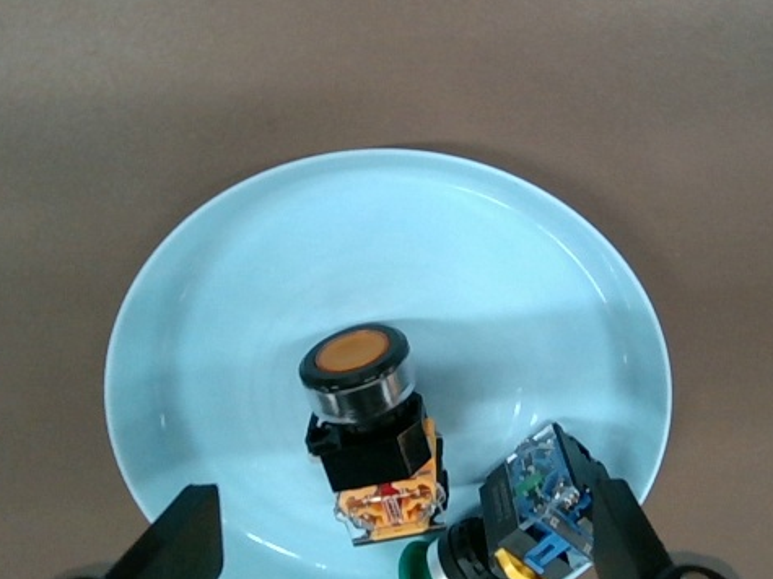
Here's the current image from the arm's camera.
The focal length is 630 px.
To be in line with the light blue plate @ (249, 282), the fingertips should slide 0.06 m left.
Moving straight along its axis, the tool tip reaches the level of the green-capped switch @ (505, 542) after 0.04 m.
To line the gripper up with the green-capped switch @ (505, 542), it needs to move 0.03 m right.
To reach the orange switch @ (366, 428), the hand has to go left.
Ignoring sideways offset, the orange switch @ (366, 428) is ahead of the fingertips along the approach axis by 0.03 m.
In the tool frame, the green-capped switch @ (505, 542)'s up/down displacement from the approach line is 0.03 m down.
